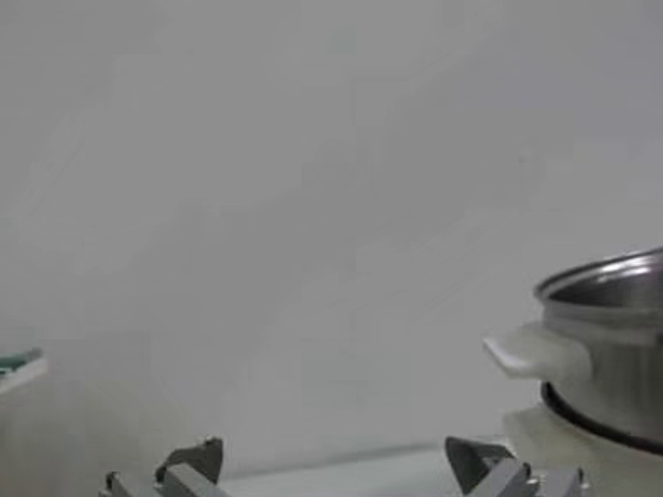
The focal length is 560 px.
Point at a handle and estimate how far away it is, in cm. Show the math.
Pixel: (533, 351)
Opposite edges: (489, 351), (587, 351)
Size in the image = 587 - 489 = 98 px
True size ~ 5.9 cm
Depth = focal length * true size / size in the image = 560 * 5.9 / 98 = 33.7 cm
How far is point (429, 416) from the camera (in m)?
0.695
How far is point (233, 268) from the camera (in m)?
0.688
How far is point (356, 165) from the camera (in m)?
0.657
